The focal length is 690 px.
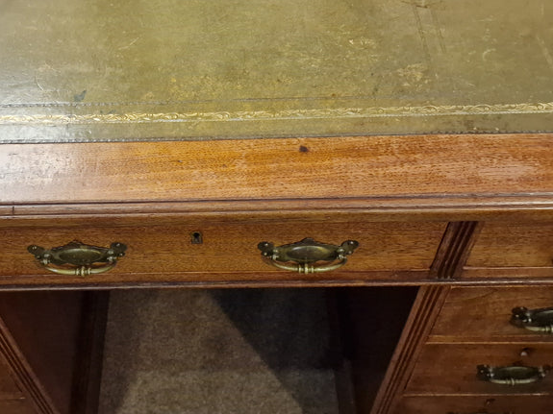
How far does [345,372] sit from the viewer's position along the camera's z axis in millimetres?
1476

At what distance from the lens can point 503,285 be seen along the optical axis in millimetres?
907

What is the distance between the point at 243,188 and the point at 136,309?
1018mm

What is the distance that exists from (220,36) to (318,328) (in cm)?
95

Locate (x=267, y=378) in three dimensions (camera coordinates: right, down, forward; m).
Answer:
(-0.02, 0.39, 1.55)

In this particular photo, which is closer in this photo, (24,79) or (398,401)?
(24,79)

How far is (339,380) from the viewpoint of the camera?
1.50 metres

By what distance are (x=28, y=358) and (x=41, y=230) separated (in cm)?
40

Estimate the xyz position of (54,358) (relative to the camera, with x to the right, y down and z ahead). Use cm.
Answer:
(-41, 28, 125)

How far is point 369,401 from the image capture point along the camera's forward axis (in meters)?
1.30

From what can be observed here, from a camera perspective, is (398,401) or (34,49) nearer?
(34,49)

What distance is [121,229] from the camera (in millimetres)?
776

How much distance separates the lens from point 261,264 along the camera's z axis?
33.4 inches

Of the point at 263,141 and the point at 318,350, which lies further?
the point at 318,350

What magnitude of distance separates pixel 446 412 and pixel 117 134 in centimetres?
84

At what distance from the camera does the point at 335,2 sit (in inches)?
35.4

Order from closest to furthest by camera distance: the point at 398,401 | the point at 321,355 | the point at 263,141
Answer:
the point at 263,141 → the point at 398,401 → the point at 321,355

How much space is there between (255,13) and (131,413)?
0.96 meters

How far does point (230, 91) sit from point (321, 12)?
0.18 meters

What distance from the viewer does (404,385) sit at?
1171 mm

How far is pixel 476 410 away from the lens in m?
1.27

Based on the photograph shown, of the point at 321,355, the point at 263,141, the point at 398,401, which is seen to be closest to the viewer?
the point at 263,141

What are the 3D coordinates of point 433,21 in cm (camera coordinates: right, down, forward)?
(19, -23, 88)
